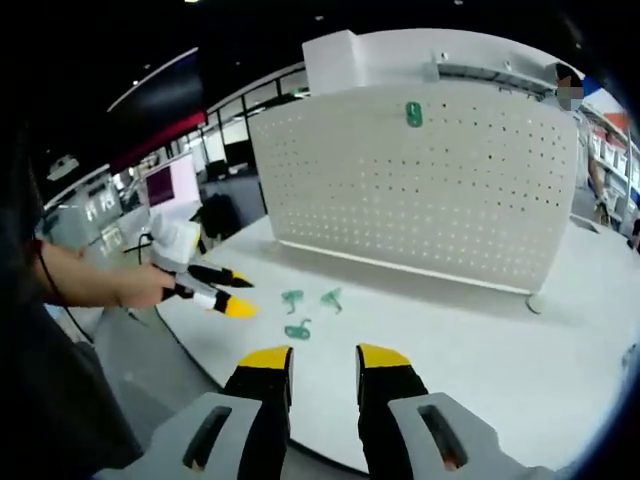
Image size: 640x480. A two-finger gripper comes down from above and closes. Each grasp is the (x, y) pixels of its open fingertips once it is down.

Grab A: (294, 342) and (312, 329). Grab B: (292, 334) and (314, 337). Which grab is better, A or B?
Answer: A

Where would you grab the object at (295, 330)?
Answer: [[294, 346], [298, 322]]

